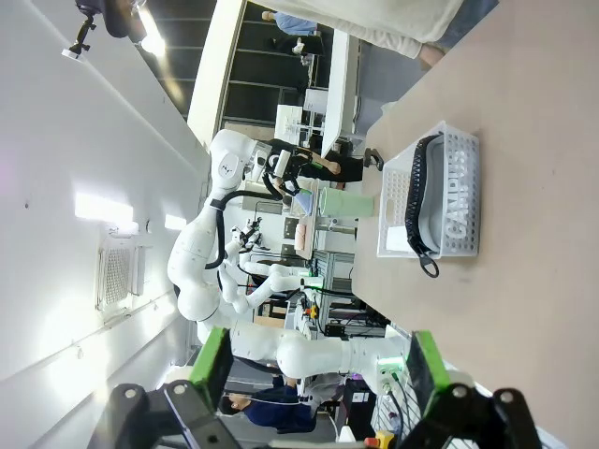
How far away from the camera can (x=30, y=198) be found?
2.341 meters

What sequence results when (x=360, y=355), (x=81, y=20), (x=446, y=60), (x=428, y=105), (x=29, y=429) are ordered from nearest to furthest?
(x=446, y=60) → (x=428, y=105) → (x=360, y=355) → (x=29, y=429) → (x=81, y=20)

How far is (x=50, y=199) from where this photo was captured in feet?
8.591

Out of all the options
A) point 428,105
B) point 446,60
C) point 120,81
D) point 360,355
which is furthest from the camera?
point 120,81

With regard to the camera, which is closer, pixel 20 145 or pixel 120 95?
pixel 20 145

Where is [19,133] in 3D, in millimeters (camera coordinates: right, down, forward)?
(-2321, -860, 2111)

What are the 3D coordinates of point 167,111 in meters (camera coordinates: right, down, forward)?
(-2.106, -2.041, 5.137)

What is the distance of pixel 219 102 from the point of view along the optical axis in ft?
18.064

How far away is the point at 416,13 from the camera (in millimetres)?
582

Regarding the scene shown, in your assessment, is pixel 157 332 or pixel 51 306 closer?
pixel 51 306

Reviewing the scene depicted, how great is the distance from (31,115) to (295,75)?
4.496 meters

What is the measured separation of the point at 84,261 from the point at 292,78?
451.9 centimetres

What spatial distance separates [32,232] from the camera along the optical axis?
7.792 feet

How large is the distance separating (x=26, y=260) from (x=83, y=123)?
5.301 ft

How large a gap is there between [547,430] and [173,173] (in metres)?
5.945

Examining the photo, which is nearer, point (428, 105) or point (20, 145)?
point (428, 105)

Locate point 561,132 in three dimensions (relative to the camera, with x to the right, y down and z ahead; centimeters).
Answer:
(32.7, -12.6, 31.3)

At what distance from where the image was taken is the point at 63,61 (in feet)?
8.278

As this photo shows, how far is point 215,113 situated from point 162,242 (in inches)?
93.56

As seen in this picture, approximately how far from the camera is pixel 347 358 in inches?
42.55

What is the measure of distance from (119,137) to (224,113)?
2.415 meters

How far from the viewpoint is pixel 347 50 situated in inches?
64.18

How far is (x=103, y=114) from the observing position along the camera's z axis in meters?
3.413
